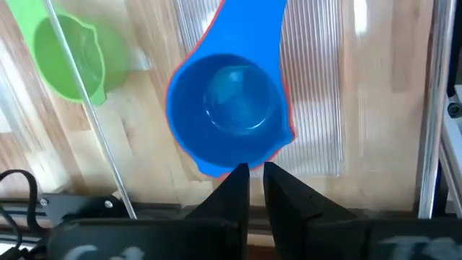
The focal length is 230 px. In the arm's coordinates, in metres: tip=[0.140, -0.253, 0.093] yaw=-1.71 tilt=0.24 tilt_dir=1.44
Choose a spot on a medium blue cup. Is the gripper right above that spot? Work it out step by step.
Medium blue cup: pixel (227, 112)
Where the gripper would land: (268, 129)
Error right in the picture ≈ -0.037 m
Error up in the picture ≈ 0.005 m
Picture right, in the arm's axes = (cos(yaw), sin(yaw)) = (cos(-1.71), sin(-1.71)) = (-0.139, -0.990)
Picture up, in the arm's axes = (-sin(yaw), cos(yaw)) = (0.990, -0.139)
Move = error right · picture right + error up · picture up = -0.037 · (-0.139, -0.990) + 0.005 · (0.990, -0.139) = (0.010, 0.036) m
Target = tip + move = (0.140, -0.253) + (0.010, 0.036) = (0.150, -0.217) m
Length of the move = √(0.010² + 0.036²) = 0.037 m
Lined up (within 0.02 m)? 0.037 ≥ 0.02, so no
